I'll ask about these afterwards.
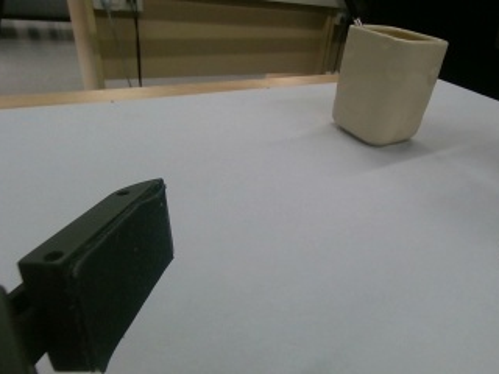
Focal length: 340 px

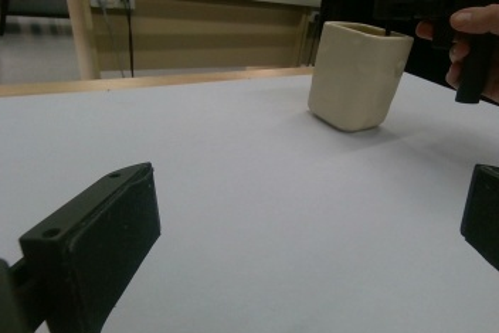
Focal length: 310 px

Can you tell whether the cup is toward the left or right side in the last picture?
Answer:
right
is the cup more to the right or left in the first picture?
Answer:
right
